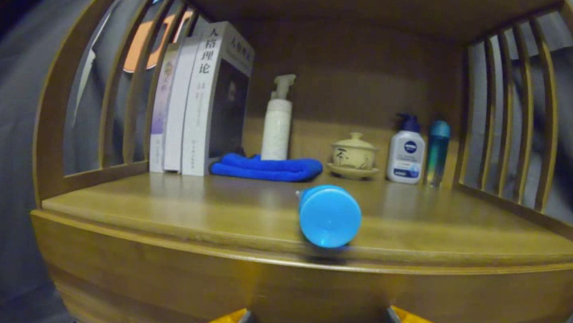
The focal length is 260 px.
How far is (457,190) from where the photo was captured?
0.396 meters

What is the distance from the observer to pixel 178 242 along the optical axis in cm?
12.8

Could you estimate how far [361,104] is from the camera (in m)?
0.453

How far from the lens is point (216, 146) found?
1.233ft

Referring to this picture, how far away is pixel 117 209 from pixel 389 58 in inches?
19.69

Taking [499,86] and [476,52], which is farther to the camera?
[476,52]

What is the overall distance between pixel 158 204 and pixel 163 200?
0.014 meters

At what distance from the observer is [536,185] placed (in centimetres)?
21.3

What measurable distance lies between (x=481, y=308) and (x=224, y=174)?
1.076ft

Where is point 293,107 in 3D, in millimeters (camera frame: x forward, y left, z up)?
(471, -10, 115)

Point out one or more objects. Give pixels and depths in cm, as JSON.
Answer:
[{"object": "lidded ceramic cup", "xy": [355, 154], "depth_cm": 38.8}, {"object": "white pump bottle", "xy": [278, 121], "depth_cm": 42.9}, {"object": "white lotion bottle", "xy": [406, 151], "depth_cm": 41.4}, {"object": "countertop stand books", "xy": [197, 100], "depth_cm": 33.1}, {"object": "folded blue cloth", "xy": [266, 167], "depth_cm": 34.4}]

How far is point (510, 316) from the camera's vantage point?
93mm

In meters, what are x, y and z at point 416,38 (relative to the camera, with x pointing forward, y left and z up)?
(0.426, -0.243, 0.311)

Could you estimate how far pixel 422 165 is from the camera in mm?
414

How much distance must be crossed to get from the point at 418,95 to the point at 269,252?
17.77 inches

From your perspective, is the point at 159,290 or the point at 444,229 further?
the point at 444,229

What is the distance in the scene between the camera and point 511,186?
26.3cm
